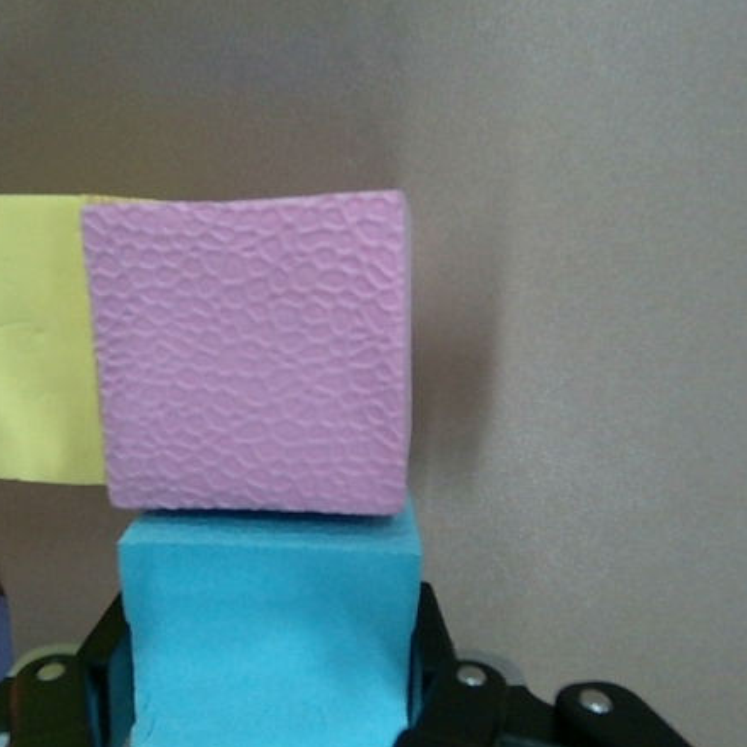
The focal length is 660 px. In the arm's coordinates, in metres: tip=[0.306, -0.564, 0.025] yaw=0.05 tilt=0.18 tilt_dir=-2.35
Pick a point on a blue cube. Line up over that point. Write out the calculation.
Blue cube: pixel (269, 640)
Going straight down, the gripper lands at: (279, 632)
Gap right in the picture ≈ 0.005 m
Gap up in the picture ≈ 0.018 m
Picture right, in the arm's axes = (cos(yaw), sin(yaw)) = (cos(0.05), sin(0.05)) = (0.999, 0.050)
Picture up, in the arm's axes = (-sin(yaw), cos(yaw)) = (-0.050, 0.999)
Move = gap right × picture right + gap up × picture up = 0.005 × (0.999, 0.050) + 0.018 × (-0.050, 0.999) = (0.004, 0.018) m
Goal = tip + move = (0.306, -0.564) + (0.004, 0.018) = (0.310, -0.546) m
Distance to move = √(0.004² + 0.018²) = 0.018 m
Lined up before the move (within 0.02 m)? 0.018 < 0.02, so yes
